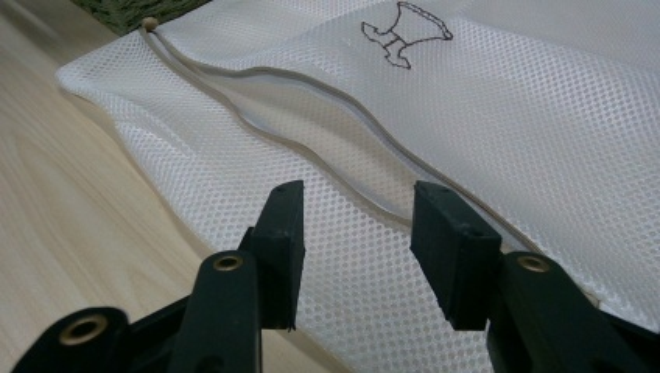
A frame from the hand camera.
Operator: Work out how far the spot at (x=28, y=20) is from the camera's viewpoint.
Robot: Around 30.9 cm.
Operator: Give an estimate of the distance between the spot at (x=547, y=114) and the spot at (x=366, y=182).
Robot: Around 13.0 cm.
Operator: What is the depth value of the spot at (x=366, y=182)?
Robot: Around 18.7 cm.
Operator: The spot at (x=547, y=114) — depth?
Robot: Around 21.5 cm.
